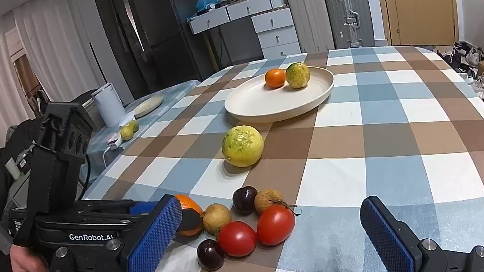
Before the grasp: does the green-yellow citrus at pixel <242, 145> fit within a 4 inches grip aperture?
Yes.
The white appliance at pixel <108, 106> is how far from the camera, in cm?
93.6 centimetres.
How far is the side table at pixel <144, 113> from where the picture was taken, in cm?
88.8 centimetres.
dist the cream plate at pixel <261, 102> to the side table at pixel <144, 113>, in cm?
75.7 centimetres.
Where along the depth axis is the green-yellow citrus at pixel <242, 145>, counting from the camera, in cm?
23.8 centimetres.
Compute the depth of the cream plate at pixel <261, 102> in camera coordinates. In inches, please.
15.6 inches.
